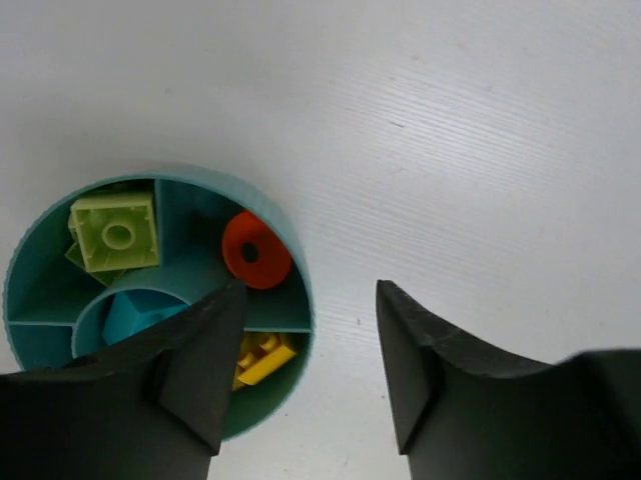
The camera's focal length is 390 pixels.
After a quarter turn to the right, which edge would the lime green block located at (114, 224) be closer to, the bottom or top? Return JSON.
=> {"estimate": "top"}
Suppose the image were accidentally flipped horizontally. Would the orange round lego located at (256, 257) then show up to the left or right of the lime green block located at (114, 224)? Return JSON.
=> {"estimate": "left"}
